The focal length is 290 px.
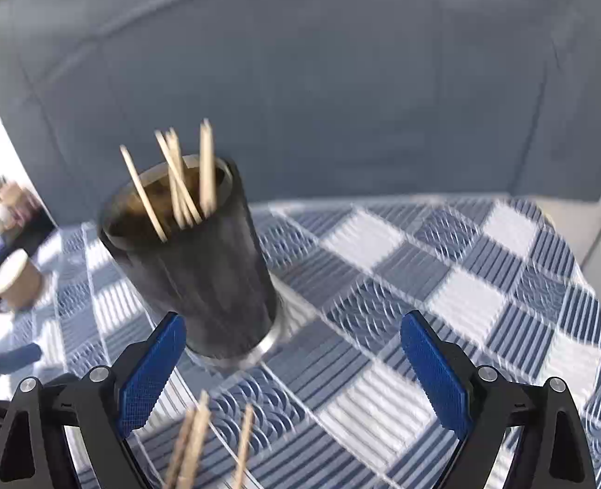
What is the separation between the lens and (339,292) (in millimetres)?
298

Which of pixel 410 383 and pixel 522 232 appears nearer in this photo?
pixel 410 383

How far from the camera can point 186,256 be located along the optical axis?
15.4cm

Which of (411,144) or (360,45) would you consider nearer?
(360,45)

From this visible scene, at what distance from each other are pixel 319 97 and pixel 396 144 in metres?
0.110

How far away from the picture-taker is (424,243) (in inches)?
12.83

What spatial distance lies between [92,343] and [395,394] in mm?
347

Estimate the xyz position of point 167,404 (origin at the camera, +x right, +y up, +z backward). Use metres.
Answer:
(-0.125, -0.154, -0.221)

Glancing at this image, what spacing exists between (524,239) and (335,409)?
1.050ft

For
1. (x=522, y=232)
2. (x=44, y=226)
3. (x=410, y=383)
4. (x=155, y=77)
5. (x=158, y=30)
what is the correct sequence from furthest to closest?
(x=44, y=226) → (x=522, y=232) → (x=155, y=77) → (x=158, y=30) → (x=410, y=383)

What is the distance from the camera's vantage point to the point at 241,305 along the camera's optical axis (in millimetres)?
203

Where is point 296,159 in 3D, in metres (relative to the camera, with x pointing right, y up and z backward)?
(-0.005, 0.110, -0.357)

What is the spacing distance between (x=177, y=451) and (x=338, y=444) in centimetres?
13.9

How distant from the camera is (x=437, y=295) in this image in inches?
10.75

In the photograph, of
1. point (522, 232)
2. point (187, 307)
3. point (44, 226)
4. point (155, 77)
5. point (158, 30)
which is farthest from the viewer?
point (44, 226)

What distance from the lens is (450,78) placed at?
254 millimetres

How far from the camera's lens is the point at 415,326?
100 millimetres

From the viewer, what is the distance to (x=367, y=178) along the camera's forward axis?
1.205ft

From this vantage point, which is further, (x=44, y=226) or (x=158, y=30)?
(x=44, y=226)

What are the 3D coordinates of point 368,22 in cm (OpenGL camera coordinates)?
(7.3, 23.0, -22.6)

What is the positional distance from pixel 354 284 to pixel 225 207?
18.5 centimetres

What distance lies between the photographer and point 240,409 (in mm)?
216

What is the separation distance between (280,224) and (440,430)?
311mm
